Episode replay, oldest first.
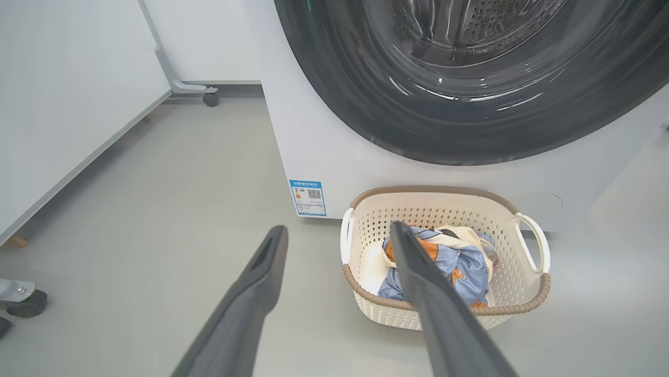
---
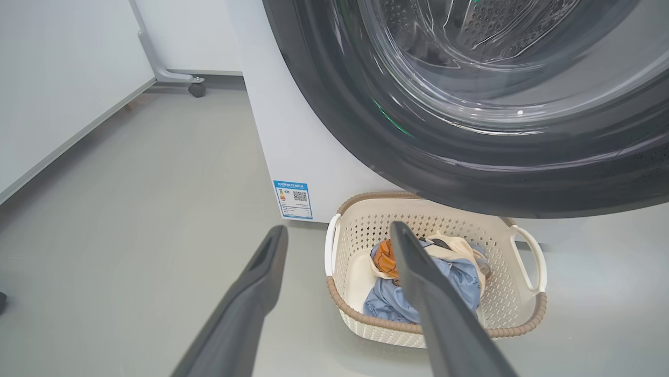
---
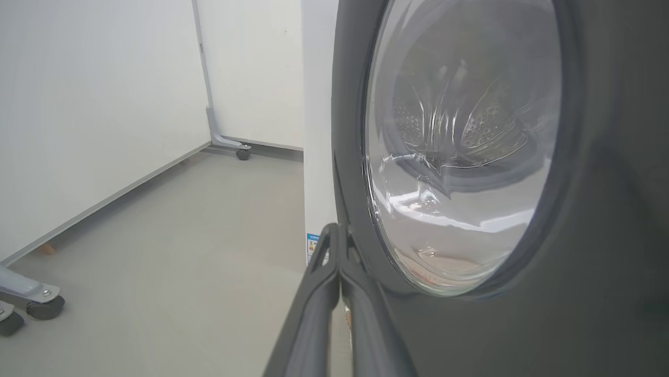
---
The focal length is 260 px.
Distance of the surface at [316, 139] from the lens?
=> 50.8 cm
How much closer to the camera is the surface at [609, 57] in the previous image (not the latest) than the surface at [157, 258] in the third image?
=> 40.0 cm
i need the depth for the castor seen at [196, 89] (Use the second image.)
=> 104.5 cm
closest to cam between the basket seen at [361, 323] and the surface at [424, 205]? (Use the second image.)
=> the basket seen at [361, 323]
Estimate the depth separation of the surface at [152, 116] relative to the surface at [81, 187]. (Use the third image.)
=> 19.4 cm
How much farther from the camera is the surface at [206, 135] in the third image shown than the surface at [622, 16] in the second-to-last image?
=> 94.3 cm
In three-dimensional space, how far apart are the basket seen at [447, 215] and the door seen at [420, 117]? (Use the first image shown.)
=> 22.5 cm
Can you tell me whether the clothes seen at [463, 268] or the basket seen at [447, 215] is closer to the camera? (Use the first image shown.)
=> the clothes
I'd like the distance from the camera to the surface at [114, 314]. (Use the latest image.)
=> 55.4 cm
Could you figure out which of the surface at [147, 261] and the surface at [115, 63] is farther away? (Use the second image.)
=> the surface at [115, 63]
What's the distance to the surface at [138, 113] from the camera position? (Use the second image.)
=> 98.1 cm
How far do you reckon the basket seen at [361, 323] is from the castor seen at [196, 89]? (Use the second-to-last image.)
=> 107.5 cm
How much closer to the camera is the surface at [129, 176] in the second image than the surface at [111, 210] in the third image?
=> 14.9 cm
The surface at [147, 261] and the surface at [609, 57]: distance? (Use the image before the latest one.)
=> 80.9 cm
